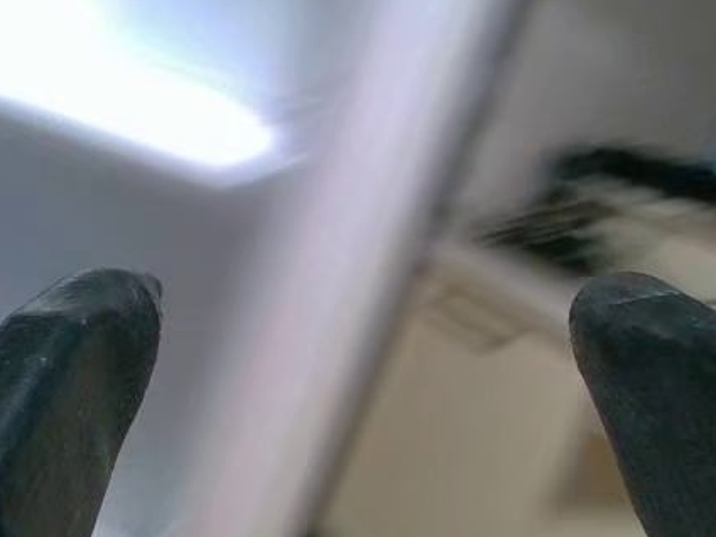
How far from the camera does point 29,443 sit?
6.3 cm

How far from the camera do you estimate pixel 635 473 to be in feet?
0.296

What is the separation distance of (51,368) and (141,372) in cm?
2.9

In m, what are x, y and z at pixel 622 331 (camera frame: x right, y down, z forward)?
(0.033, 0.008, 0.090)

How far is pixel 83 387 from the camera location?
0.073m

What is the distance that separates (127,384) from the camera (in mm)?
89

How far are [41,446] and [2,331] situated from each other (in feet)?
0.053

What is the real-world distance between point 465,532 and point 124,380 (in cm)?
90.1

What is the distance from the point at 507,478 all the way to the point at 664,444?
856 millimetres

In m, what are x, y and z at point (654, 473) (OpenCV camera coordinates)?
(0.035, 0.024, 0.086)

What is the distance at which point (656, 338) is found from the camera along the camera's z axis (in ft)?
0.273

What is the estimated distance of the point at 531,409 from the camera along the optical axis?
0.874 meters

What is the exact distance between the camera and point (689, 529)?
0.079 m

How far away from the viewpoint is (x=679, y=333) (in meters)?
0.081

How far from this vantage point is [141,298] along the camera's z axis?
0.300 feet

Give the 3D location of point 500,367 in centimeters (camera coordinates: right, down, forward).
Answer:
(17.4, 12.0, 87.1)

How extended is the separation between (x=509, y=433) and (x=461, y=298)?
0.582ft
